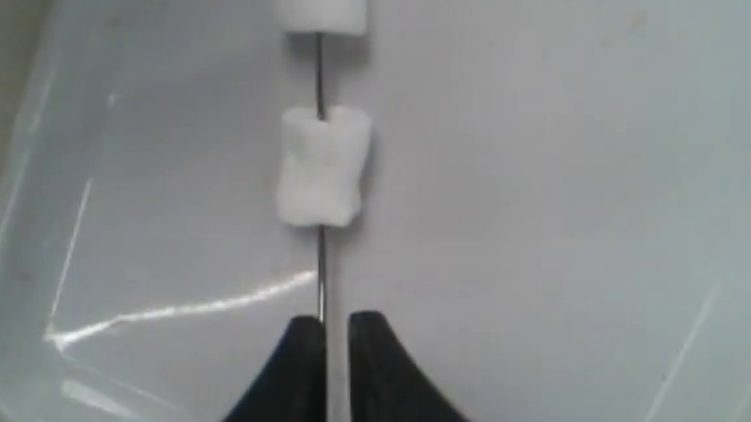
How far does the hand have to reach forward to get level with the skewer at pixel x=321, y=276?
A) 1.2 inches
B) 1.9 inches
B) 1.9 inches
